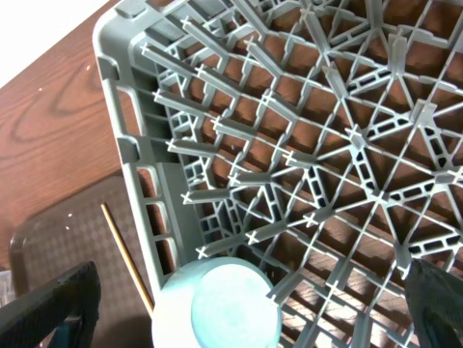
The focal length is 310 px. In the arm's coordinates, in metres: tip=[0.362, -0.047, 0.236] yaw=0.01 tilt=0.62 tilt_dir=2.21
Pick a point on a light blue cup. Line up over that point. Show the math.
Light blue cup: pixel (216, 312)
Spot straight below the gripper: (347, 222)
Gap right in the picture ≈ -0.095 m
Gap up in the picture ≈ -0.070 m
Picture right, in the arm's axes = (cos(yaw), sin(yaw)) = (cos(0.01), sin(0.01)) = (1.000, 0.010)
Picture up, in the arm's axes = (-sin(yaw), cos(yaw)) = (-0.010, 1.000)
Move = gap right × picture right + gap up × picture up = -0.095 × (1.000, 0.010) + (-0.070) × (-0.010, 1.000) = (-0.094, -0.071) m
Target = tip + move = (0.362, -0.047) + (-0.094, -0.071) = (0.268, -0.118) m
Length of the move = √((-0.094)² + (-0.071)²) = 0.118 m
Already lined up (within 0.02 m)? 0.118 ≥ 0.02, so no
